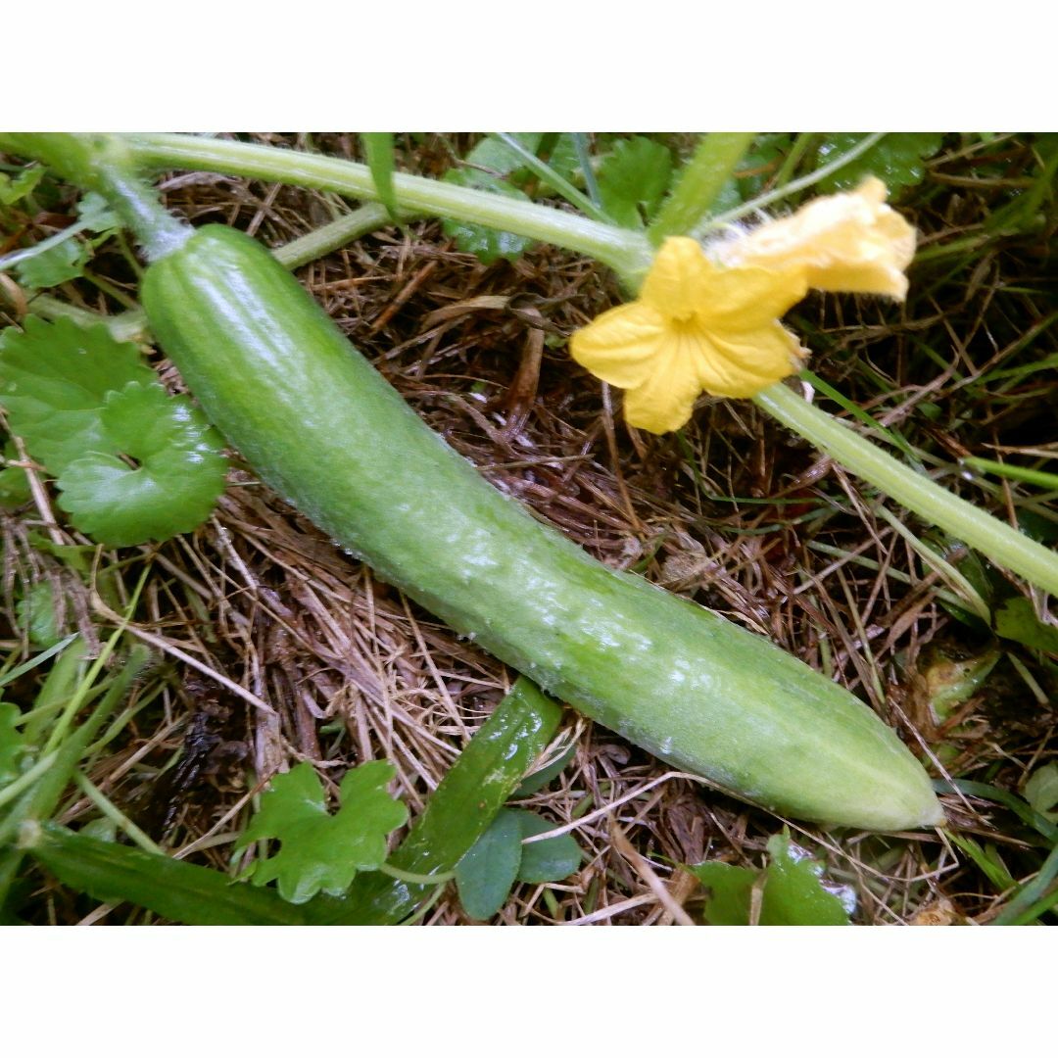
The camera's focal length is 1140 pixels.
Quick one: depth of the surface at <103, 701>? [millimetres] 237 mm
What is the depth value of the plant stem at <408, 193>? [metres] 0.224 m
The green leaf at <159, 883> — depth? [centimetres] 22.0 cm
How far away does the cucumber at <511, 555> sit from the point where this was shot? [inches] 9.2 in
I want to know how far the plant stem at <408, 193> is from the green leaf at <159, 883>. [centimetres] 14.2 cm
